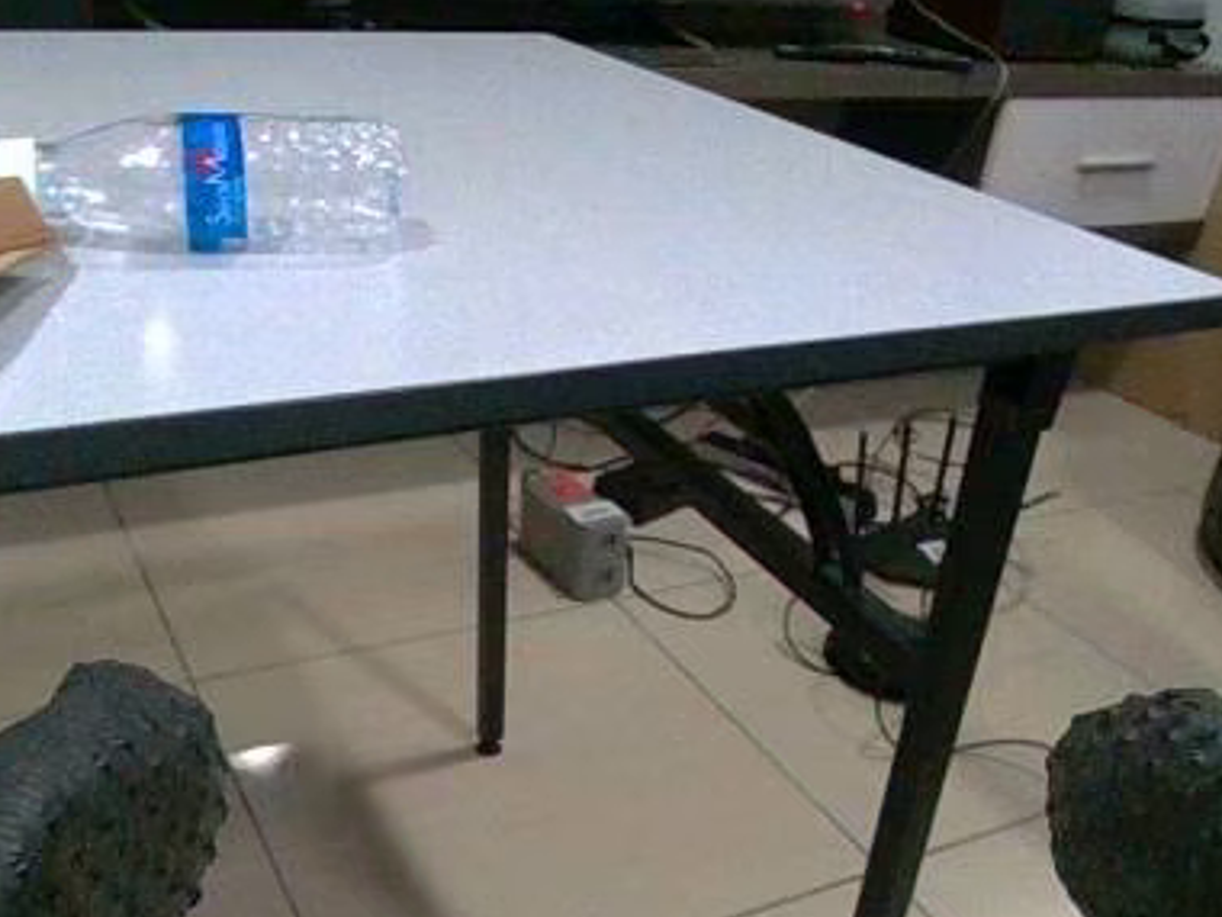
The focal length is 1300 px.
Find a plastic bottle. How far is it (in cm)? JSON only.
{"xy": [213, 185], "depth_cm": 49.7}
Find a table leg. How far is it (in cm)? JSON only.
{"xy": [911, 767], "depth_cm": 73.8}
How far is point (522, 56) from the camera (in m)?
0.974
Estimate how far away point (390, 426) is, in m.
0.420
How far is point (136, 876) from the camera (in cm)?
8.6
